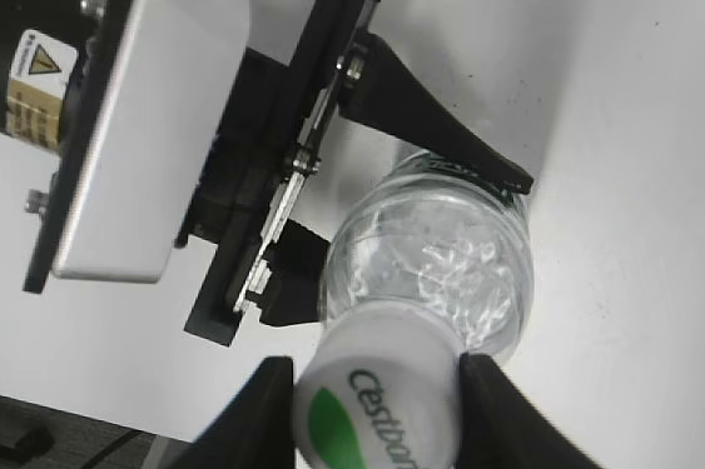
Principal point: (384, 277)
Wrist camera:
(1) Please provide the x, y, z coordinates, in centimeters, of the bottle in a frame centered at the closed fingertips of the gripper and aligned with the camera (x right, y up, z backward).
Solution: (1.1, 2.5, -2.5)
